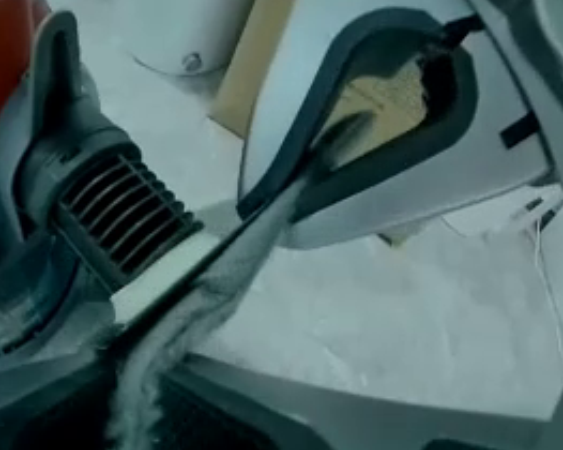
What is the direct line distance between the surface at [127, 86] and the surface at [67, 131]?
(A) 73.0 cm
(B) 38.5 cm
Answer: (A)
does the surface at [277, 153] sit closer to the lens than the surface at [127, 86] does
(A) Yes
(B) No
Answer: (A)
Need the camera-distance difference: the surface at [275, 294] minus the surface at [67, 131].
(A) 28.2 cm
(B) 49.7 cm
Answer: (B)
Out of the surface at [251, 320] and the surface at [424, 273], which one is the farther away?
(A) the surface at [251, 320]
(B) the surface at [424, 273]
Answer: (B)
Distance of the surface at [394, 236] from the lens?
(A) 134.4 cm
(B) 82.8 cm
Answer: (B)
